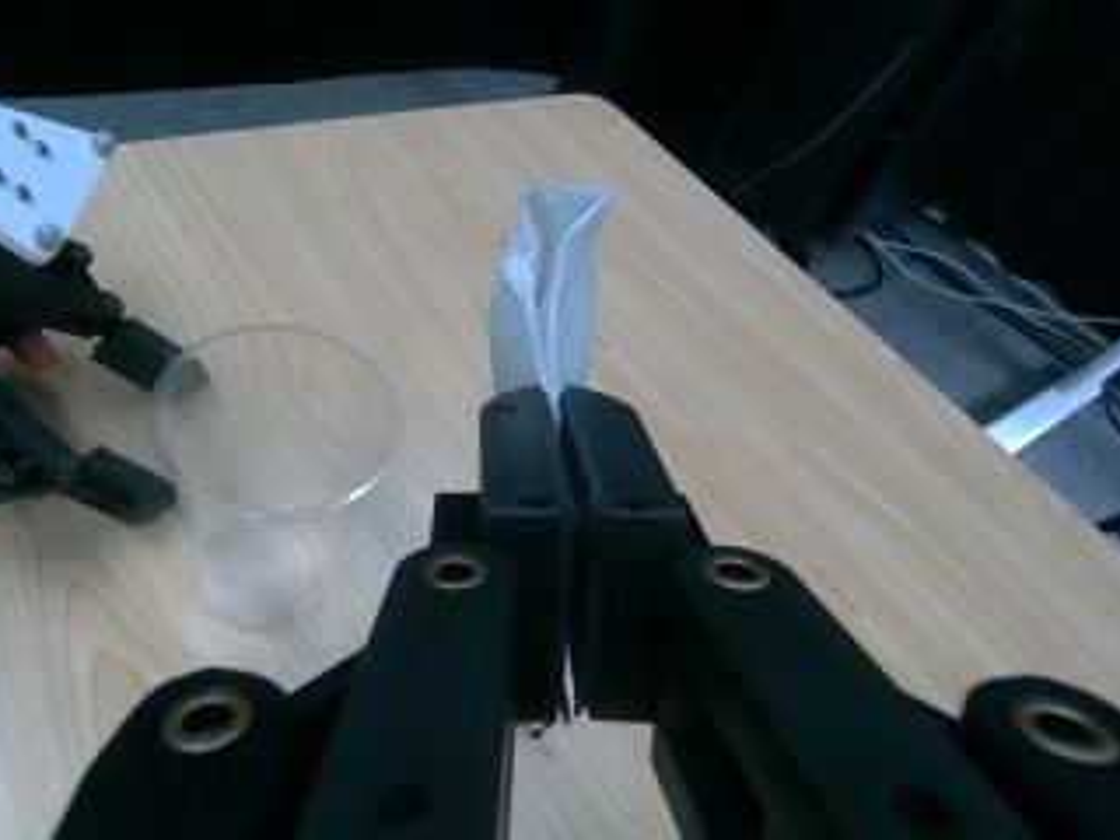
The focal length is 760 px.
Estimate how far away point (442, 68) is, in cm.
158.4
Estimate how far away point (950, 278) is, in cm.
175.1
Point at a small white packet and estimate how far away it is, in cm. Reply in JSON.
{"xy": [540, 323], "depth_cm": 12.4}
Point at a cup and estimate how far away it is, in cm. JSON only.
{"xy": [271, 400], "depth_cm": 25.5}
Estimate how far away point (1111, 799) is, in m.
0.048
